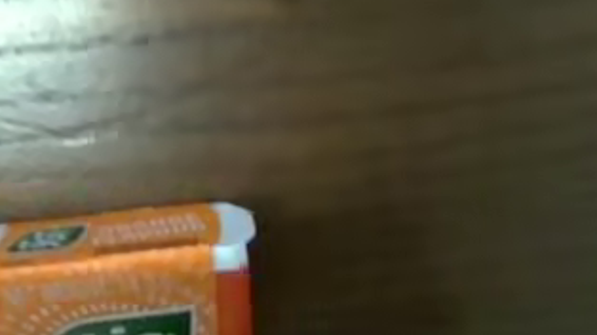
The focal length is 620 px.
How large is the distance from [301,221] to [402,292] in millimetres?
21

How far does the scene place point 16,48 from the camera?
0.253ft

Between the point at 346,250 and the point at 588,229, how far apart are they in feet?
0.128

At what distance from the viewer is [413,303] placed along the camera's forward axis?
0.340ft

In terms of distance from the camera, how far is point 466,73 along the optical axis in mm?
93

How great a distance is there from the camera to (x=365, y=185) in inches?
3.73

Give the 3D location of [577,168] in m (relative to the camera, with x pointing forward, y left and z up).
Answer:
(0.102, -0.042, 0.000)

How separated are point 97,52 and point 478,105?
2.16 inches

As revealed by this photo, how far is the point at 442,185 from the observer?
0.320 ft

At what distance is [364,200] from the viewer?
9.6cm

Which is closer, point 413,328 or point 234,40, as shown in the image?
point 234,40

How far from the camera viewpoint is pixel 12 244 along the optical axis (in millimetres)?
78

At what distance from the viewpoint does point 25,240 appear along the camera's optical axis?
79 mm

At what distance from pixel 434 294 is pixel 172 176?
4.7 cm

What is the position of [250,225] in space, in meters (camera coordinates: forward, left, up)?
(0.083, 0.007, -0.008)

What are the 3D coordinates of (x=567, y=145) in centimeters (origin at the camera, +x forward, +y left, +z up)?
(10.0, -4.0, 0.3)

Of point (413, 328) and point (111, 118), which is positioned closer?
point (111, 118)

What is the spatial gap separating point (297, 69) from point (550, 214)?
0.047 metres

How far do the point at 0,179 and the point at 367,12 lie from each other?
0.185ft

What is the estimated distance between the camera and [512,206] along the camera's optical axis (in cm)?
10.2

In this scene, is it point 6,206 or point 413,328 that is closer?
point 6,206
